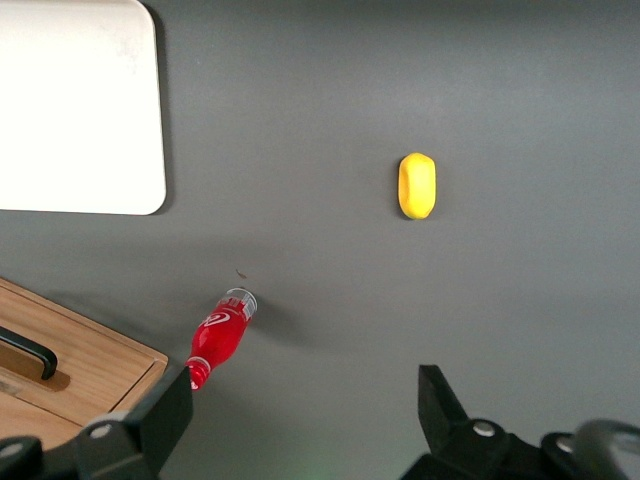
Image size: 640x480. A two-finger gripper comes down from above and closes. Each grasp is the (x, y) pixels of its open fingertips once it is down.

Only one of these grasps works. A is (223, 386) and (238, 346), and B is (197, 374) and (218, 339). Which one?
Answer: B

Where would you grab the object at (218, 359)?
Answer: [[185, 341], [230, 369]]

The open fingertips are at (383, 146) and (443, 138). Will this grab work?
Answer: No

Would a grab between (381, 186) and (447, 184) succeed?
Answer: Yes

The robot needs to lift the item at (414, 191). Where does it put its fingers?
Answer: [[390, 187], [438, 184]]

